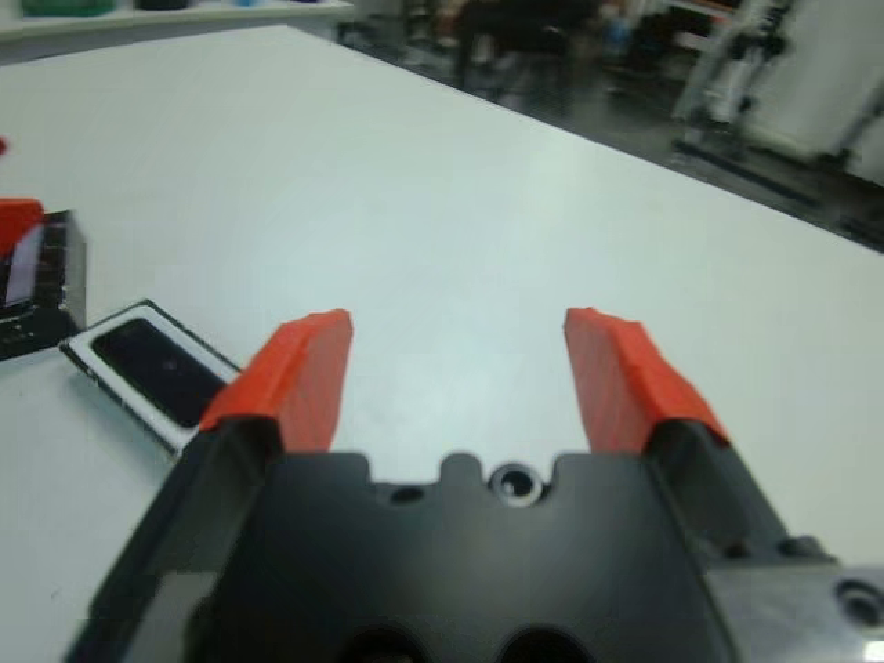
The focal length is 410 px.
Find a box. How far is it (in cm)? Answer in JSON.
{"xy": [94, 354], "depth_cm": 20.2}
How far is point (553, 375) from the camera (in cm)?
25.5
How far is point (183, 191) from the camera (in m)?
0.346
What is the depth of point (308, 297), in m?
0.277
